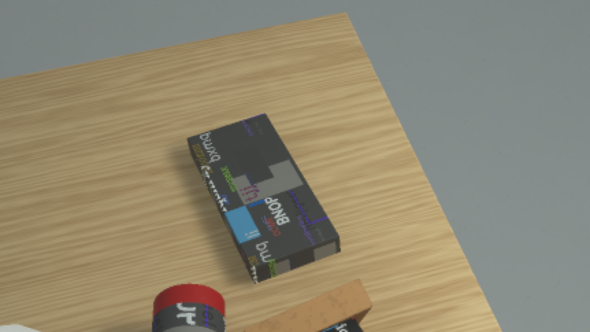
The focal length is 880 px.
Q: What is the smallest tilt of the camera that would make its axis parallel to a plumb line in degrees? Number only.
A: 46
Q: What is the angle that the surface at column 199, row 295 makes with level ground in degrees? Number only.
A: 26
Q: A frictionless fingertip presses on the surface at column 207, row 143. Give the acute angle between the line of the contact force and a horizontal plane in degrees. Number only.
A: 90
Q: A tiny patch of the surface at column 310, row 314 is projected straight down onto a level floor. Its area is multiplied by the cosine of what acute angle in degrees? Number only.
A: 25
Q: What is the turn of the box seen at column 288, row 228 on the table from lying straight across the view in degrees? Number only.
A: 68
